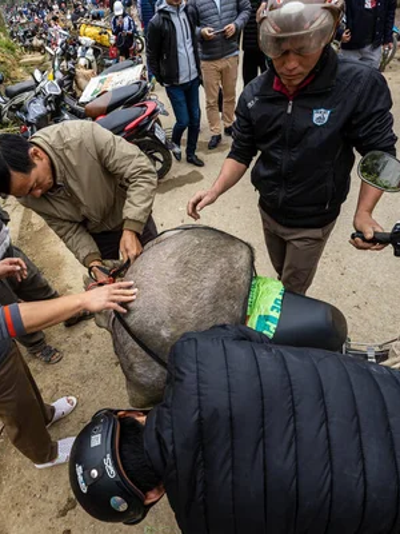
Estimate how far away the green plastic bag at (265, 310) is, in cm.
113.1
